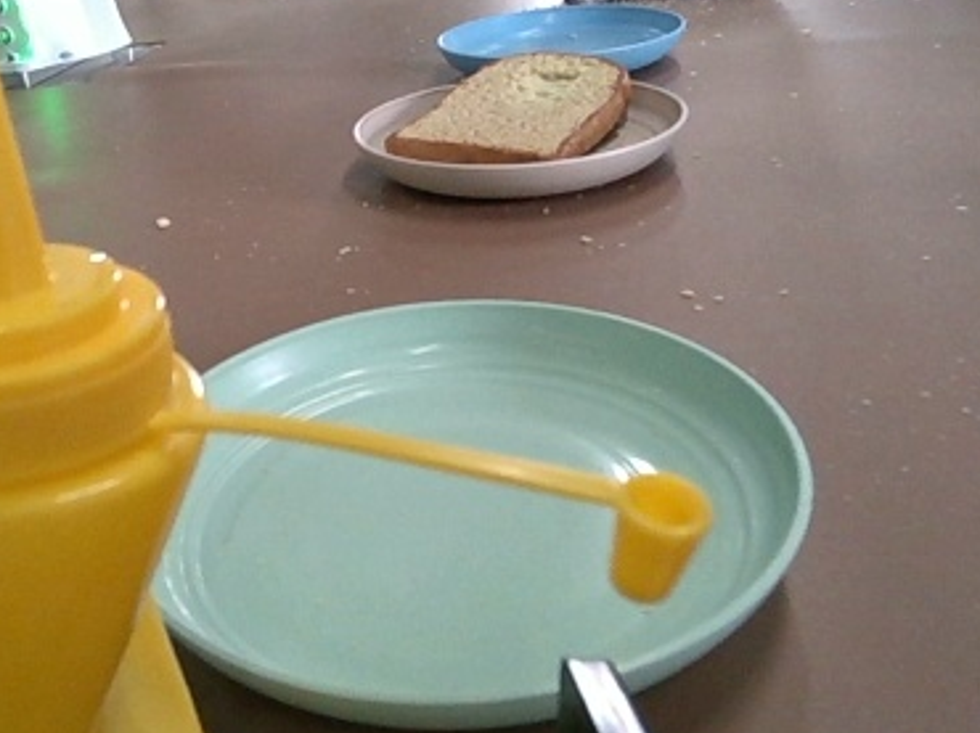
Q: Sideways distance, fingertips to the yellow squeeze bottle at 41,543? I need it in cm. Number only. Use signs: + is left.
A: 2
